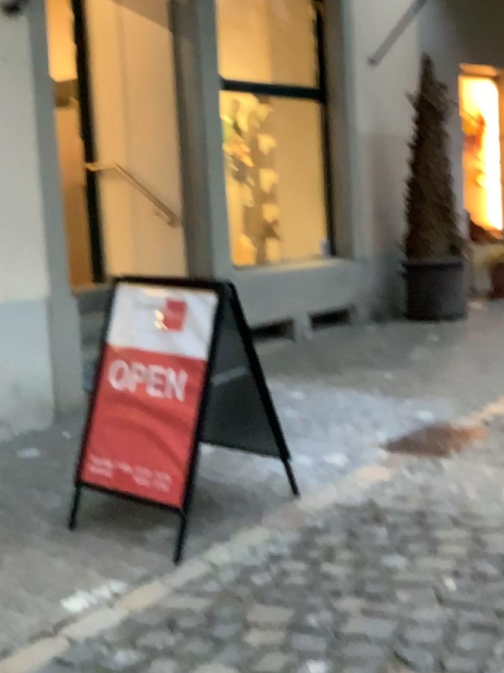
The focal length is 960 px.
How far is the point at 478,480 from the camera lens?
4.13 metres

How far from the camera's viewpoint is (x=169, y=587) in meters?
3.38

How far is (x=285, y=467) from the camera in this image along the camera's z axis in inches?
169

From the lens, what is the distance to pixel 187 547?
374cm

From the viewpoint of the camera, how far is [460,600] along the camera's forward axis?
9.81 feet

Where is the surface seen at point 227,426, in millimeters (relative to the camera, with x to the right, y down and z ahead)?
(-102, 379, 4094)

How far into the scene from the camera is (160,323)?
3.79m

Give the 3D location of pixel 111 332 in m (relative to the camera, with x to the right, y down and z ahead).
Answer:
(-0.58, -0.02, 3.95)

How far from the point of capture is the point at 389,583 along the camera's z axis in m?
3.21

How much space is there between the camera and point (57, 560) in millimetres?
3667

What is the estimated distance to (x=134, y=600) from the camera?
330 centimetres
